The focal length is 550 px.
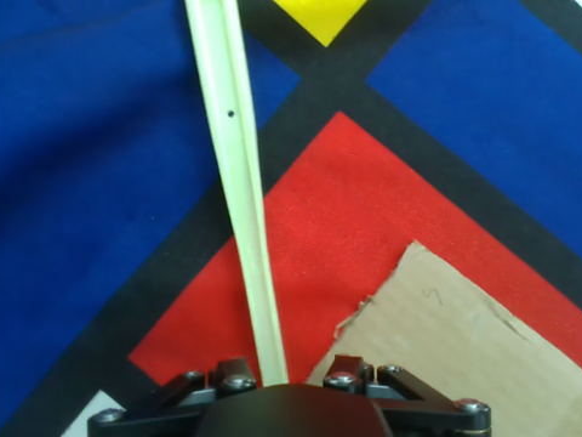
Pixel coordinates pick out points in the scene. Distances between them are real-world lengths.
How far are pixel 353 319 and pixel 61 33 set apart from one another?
0.21m

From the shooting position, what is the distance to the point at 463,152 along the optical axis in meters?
0.28

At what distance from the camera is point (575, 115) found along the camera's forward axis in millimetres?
283

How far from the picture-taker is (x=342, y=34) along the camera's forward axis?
0.29m

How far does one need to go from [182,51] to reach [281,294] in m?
0.14

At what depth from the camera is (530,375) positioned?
27.3 cm

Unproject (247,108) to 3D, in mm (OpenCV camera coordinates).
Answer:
(-22, -55, 275)

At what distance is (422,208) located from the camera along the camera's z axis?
0.28 meters

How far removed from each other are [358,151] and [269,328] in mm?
102

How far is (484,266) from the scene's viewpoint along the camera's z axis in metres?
0.28

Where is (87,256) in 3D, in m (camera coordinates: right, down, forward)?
(-0.105, 0.020, 0.286)

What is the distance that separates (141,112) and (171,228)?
2.47 inches

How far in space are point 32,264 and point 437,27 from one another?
245 millimetres

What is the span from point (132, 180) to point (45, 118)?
0.05 metres

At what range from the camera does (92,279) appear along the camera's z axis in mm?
285

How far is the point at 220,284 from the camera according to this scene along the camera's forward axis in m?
0.28

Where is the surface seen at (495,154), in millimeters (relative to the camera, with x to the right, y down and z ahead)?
(106, -33, 283)

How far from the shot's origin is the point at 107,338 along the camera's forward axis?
0.28 metres
